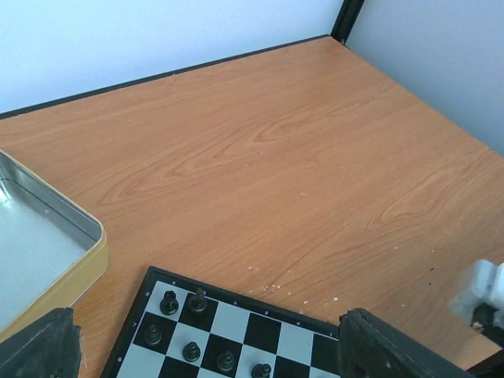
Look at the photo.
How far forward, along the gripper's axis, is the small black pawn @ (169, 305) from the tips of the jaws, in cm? 19.1 centimetres or so.
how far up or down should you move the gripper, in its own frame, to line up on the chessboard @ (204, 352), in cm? It's 18.6 centimetres down in the gripper's frame.
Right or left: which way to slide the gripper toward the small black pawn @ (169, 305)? Looks like left.
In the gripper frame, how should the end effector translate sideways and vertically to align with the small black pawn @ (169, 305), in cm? Go 3.6 centimetres left and 15.6 centimetres down.
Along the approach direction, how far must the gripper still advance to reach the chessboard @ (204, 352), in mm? 163 millimetres from the fingertips.
